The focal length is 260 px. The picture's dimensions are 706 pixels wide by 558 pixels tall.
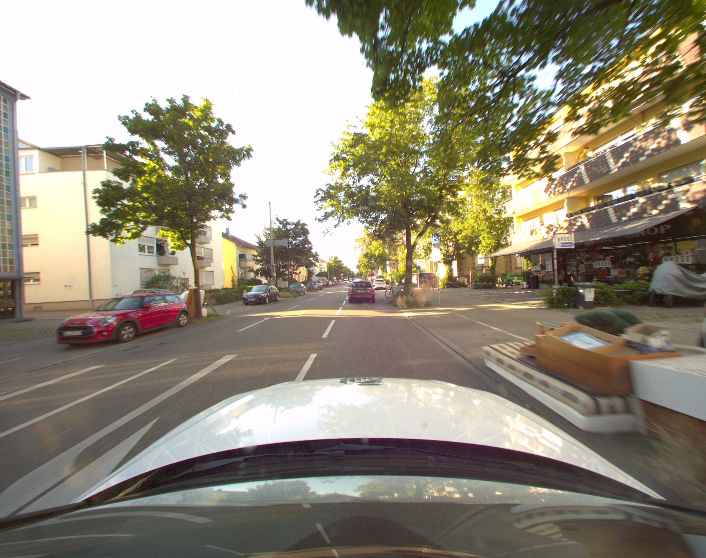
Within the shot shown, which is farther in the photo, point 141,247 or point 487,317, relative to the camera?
point 141,247

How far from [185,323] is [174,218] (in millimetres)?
4424

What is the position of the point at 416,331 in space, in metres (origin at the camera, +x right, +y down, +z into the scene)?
(1.66, 1.52, 7.49)

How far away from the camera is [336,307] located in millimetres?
14597

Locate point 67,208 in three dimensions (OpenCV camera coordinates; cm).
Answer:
(-2176, -510, 1977)

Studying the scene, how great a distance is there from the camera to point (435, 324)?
837cm

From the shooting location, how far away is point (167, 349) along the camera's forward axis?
6618 millimetres

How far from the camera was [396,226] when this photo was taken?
1443 cm

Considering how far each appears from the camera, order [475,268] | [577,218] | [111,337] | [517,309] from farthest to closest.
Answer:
[475,268]
[577,218]
[517,309]
[111,337]

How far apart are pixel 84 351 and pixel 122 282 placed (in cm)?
1767

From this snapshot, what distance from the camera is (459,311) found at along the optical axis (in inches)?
420

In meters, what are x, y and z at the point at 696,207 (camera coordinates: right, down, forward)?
(12.56, -2.55, 9.82)

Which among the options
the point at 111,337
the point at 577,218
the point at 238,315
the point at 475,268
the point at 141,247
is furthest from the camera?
the point at 475,268

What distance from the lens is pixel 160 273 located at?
974 inches

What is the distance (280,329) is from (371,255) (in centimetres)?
3101

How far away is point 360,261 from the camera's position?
61.2m

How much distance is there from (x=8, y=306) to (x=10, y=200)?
5435 millimetres

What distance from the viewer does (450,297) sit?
16925 mm

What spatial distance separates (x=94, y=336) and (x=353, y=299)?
11410 mm

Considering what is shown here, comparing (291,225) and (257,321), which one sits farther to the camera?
(291,225)

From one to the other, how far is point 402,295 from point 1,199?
2136 cm

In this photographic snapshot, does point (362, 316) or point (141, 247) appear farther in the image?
point (141, 247)

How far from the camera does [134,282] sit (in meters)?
21.8
